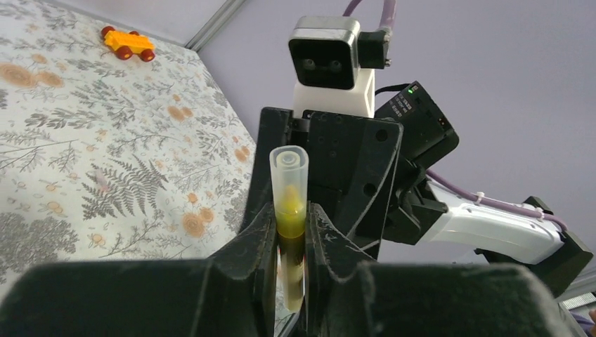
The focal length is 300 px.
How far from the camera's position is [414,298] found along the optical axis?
1.25 inches

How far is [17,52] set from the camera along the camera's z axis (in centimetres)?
42.4

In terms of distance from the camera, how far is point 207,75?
857 millimetres

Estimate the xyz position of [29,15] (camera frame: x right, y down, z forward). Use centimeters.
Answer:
(-43.0, -25.0, 47.9)

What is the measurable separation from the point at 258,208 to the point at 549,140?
2.406 ft

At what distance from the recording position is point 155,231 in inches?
17.25

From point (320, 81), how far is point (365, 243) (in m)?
0.112

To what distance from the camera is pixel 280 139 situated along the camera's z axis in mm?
191

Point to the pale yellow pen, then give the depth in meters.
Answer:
[289,232], 0.117 meters

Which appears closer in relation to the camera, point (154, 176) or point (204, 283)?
point (204, 283)

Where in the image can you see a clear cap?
(288,172)

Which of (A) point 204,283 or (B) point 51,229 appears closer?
(A) point 204,283

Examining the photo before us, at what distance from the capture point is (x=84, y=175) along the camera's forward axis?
399mm

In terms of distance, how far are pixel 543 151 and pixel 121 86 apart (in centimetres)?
87.3

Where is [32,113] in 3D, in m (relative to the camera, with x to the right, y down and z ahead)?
(-0.349, -0.076, 0.390)

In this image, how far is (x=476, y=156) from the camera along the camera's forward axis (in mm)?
698

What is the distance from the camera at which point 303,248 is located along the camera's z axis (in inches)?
4.97

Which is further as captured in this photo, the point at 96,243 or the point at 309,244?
the point at 96,243

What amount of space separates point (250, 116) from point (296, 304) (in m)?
0.790
